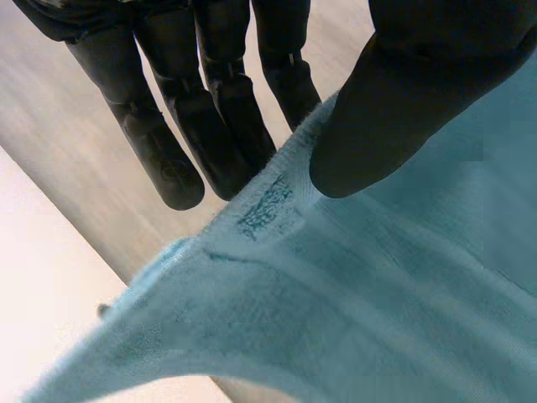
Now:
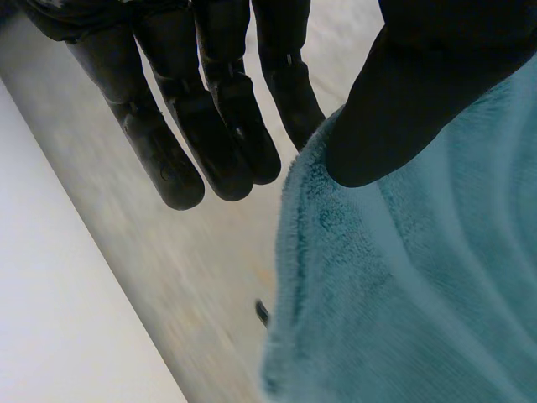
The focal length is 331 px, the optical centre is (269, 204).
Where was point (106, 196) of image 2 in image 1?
[8, 102]
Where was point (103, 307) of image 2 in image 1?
[25, 209]
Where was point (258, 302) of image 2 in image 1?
hidden
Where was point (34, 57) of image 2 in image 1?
out of view
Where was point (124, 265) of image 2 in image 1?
[42, 171]
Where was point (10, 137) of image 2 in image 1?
out of view
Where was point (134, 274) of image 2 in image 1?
[54, 178]
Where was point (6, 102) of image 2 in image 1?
out of view
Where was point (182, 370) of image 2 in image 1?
[114, 258]
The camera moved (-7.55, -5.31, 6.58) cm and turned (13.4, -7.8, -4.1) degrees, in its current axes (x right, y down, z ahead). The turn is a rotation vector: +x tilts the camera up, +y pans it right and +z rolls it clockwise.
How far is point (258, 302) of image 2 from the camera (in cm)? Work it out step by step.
Same point in image 1: hidden, so can't triangulate
Depth ≈ 56.5 cm
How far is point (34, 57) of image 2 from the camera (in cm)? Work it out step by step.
Same point in image 1: out of view, so can't triangulate
Depth ≈ 74.4 cm
